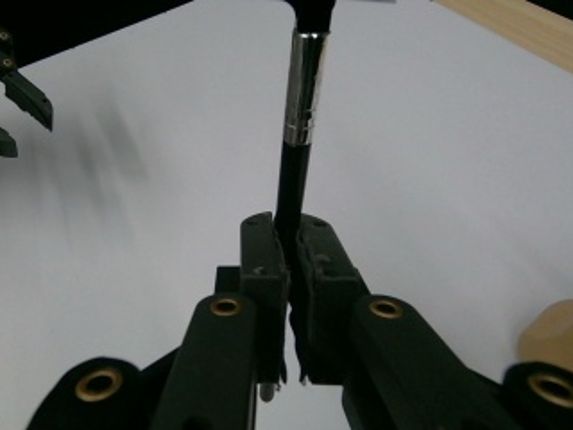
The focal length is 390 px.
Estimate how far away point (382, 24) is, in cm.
40.2
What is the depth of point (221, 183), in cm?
31.8
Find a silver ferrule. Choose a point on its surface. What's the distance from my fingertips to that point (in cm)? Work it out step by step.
Where the fingertips would meet: at (273, 237), depth ≈ 11.2 cm
Silver ferrule: at (308, 45), depth ≈ 7.2 cm
Forward = object depth - fingertip depth = 7.2 - 11.2 = -4.0 cm
Right of the fingertips ≈ 0.3 cm
Down from the fingertips ≈ -3.8 cm
Distance = sqrt(forward^2 + right^2 + down^2) = sqrt((-4.0)^2 + 0.3^2 + (-3.8)^2) = 5.5 cm
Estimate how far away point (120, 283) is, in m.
0.28
